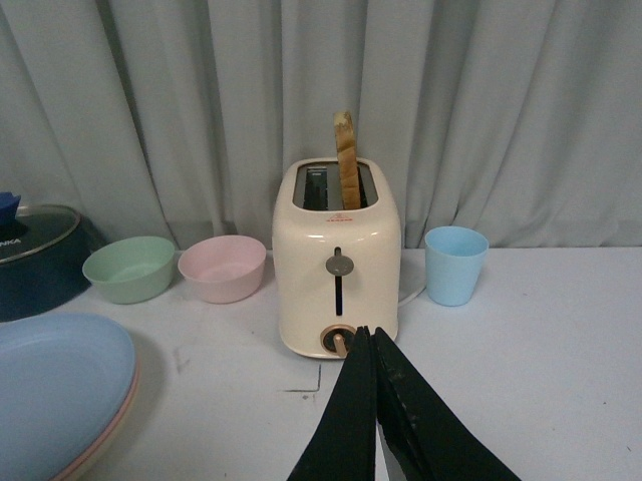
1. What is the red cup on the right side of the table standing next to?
The cup on the right is light blue, not red, and it stands beside the toaster.
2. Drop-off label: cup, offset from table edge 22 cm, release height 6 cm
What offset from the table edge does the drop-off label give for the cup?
22 cm
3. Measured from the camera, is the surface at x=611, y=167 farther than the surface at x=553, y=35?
Yep
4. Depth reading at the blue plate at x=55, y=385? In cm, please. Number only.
40.7
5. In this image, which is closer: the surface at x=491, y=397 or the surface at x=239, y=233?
surface at x=491, y=397
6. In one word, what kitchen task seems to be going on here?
Toasting
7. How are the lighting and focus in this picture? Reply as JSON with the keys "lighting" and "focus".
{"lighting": "soft and even", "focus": "mostly sharp"}
